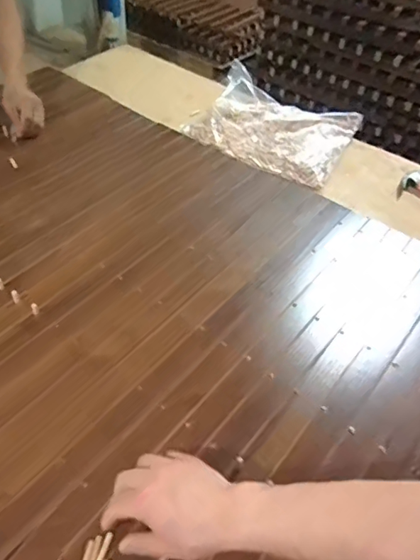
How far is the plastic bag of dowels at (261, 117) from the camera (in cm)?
103.4
